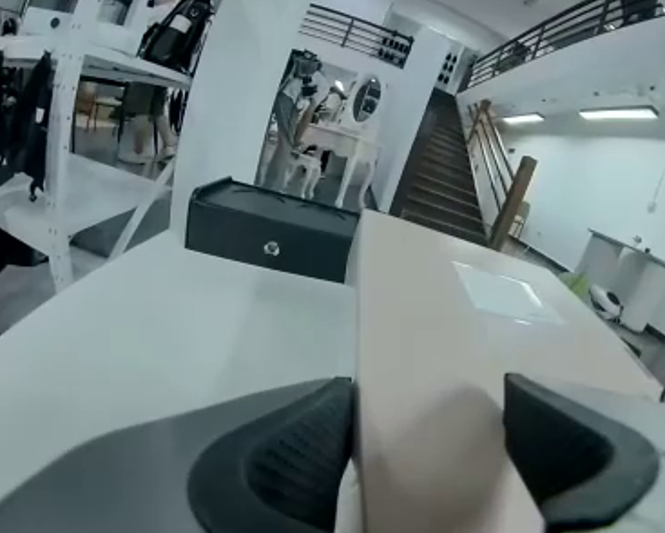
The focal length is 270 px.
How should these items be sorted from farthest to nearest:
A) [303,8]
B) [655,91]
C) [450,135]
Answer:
1. [450,135]
2. [655,91]
3. [303,8]

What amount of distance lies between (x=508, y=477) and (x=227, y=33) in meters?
1.141

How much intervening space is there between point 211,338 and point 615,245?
3452 mm

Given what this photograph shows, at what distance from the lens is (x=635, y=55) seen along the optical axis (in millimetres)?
1040

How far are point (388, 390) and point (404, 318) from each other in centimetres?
3.4

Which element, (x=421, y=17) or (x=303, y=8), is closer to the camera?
(x=303, y=8)

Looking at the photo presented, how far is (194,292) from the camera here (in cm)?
31.6

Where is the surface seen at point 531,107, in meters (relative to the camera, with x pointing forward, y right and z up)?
(3.516, 3.372, 2.905)

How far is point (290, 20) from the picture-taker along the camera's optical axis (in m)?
0.822

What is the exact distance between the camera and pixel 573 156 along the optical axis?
284.9 cm

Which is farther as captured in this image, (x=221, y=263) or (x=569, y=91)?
(x=569, y=91)

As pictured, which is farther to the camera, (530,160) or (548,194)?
(548,194)

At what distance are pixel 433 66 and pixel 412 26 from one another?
4526 mm

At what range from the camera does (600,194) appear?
2342mm

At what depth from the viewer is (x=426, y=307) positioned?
0.122 metres

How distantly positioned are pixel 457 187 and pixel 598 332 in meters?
3.983

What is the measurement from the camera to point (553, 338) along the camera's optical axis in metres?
0.112

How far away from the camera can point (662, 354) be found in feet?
4.328

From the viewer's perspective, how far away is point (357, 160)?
2758mm

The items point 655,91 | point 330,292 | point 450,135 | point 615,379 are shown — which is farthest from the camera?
point 450,135

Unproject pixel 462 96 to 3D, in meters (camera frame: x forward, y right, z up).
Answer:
(5.047, 2.736, 3.921)

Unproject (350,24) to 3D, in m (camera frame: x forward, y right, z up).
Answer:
(4.870, 0.006, 5.268)

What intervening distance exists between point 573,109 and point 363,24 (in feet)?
16.290
